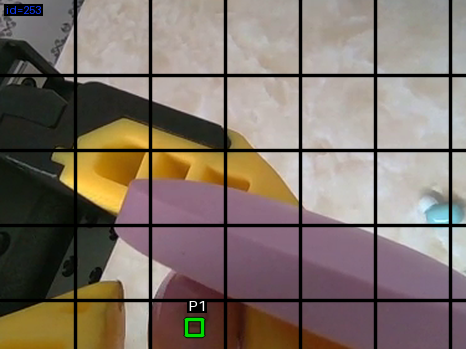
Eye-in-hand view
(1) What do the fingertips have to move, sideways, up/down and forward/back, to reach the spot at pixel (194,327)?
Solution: Right by 0.2 centimetres, down by 0.4 centimetres, back by 0.2 centimetres.
